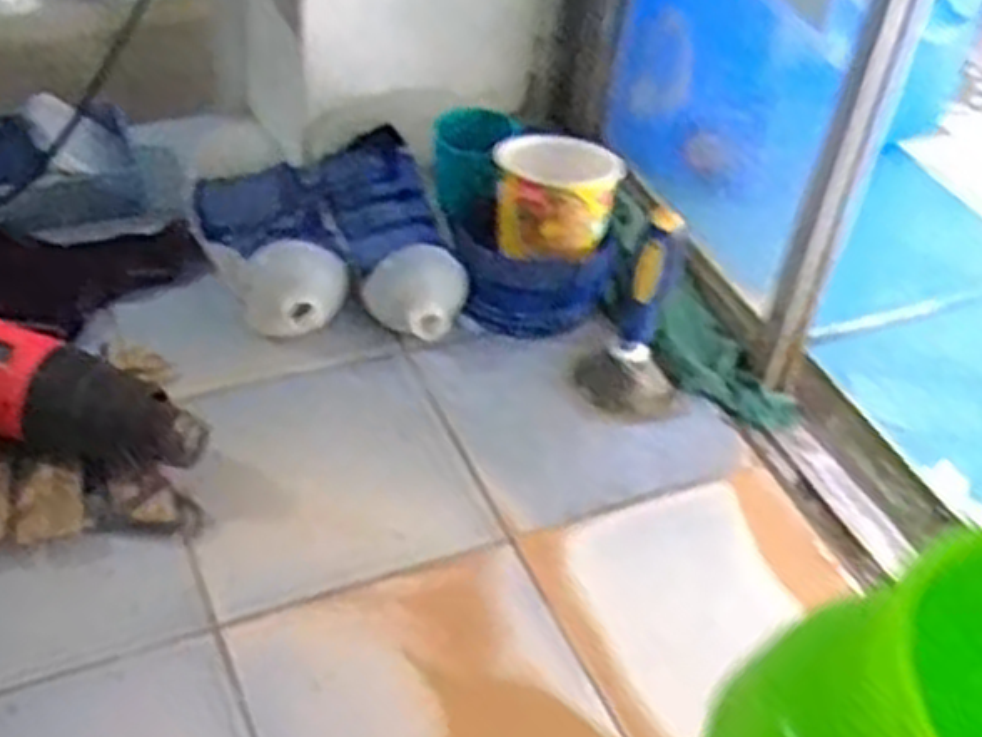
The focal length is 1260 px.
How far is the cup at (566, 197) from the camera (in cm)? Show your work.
Edges: (495, 172), (626, 172)
Real size parallel to the image plane ≈ 10.4 cm
Size in pixels = 626 - 495 = 131 px
Depth = focal length × real size / size in pixels = 1260 × 10.4 / 131 = 100.0 cm
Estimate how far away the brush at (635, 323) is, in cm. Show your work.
Edges: (680, 214), (593, 404)
Real size parallel to the image plane ≈ 15.2 cm
Size in pixels = √((680 - 593)² + (404 - 214)²) = 209 px
Depth = focal length × real size / size in pixels = 1260 × 15.2 / 209 = 91.6 cm
